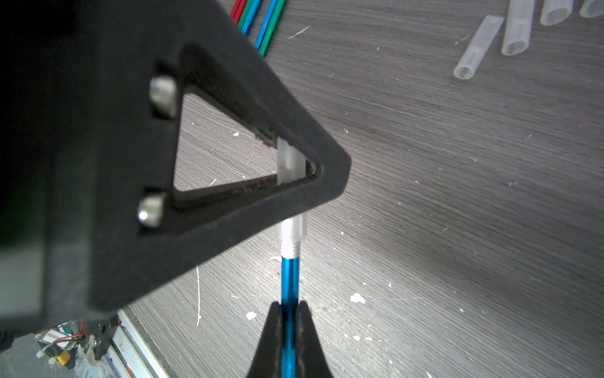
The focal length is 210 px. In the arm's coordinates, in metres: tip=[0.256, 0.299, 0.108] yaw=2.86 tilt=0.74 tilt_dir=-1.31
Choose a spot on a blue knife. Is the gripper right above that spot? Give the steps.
Blue knife: at (290, 278)
Going straight down, the gripper lands at: (340, 271)
Gap right in the image ≈ 0.008 m (measured in the arm's xy plane; from this camera angle, the point appears left of the landing spot)
Gap up in the image ≈ 0.017 m (measured in the arm's xy plane; from this camera angle, the point appears below the landing spot)
Image right, in the arm's axes = (cos(yaw), sin(yaw)) = (cos(2.86), sin(2.86)) = (-0.961, 0.278)
Image up, in the arm's axes = (-sin(yaw), cos(yaw)) = (-0.278, -0.961)
Move = gap right × image right + gap up × image up = 0.008 × (-0.961, 0.278) + 0.017 × (-0.278, -0.961) = (-0.012, -0.014) m
New position = tip + move = (0.256, 0.299) + (-0.012, -0.014) = (0.244, 0.285) m
Distance to move = √((-0.012)² + (-0.014)²) = 0.018 m
Lined up (within 0.02 m)? 0.018 < 0.02, so yes
